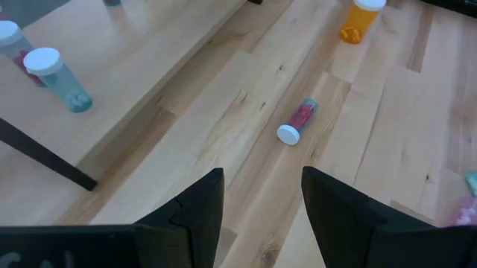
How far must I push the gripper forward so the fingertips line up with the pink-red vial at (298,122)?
18.2 centimetres more.
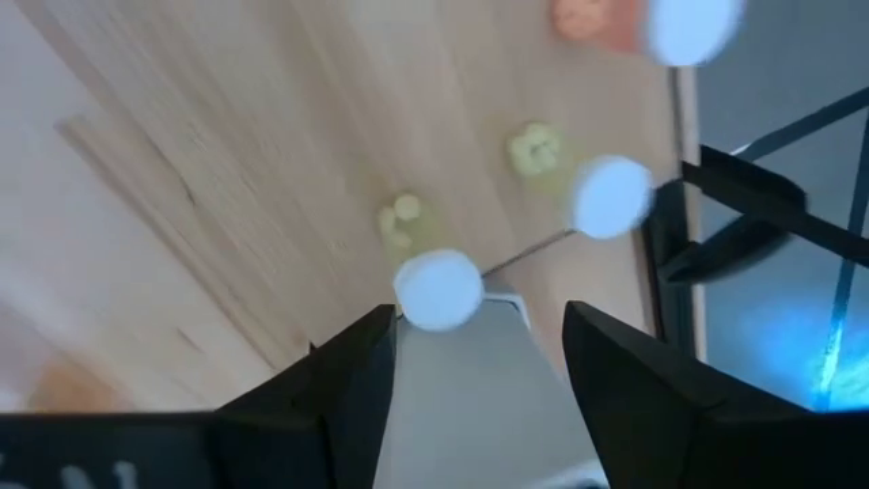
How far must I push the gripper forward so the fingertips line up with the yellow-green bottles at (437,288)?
3.0 centimetres more.
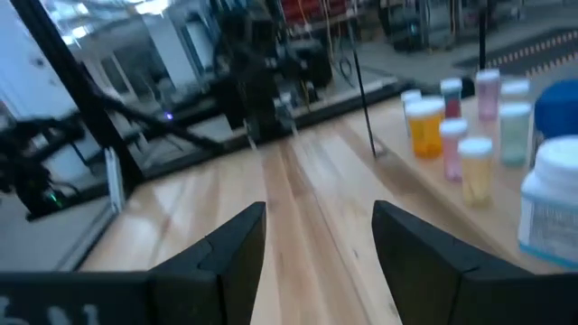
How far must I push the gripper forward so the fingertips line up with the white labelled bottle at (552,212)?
6.8 centimetres more.
